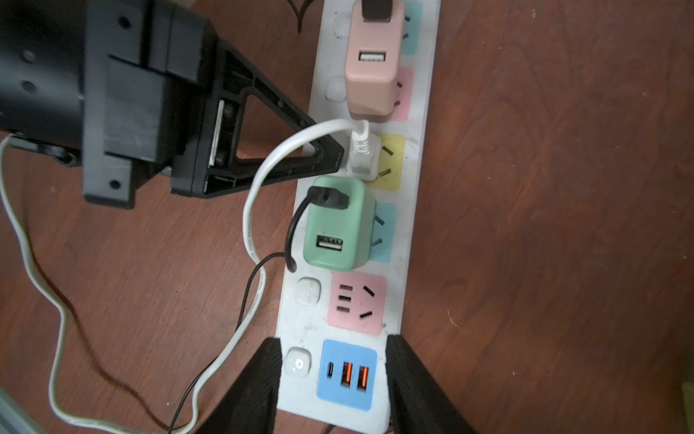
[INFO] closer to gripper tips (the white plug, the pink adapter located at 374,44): The white plug.
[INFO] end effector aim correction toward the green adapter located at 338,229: Left: 1 millimetre / up: 35 millimetres.
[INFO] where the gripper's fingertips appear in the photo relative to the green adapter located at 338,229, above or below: Below.
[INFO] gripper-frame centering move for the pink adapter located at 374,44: It's 16 millimetres to the right and 104 millimetres up in the gripper's frame.
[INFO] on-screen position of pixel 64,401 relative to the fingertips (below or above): Below.
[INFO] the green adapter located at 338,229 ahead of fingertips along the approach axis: 30 millimetres.
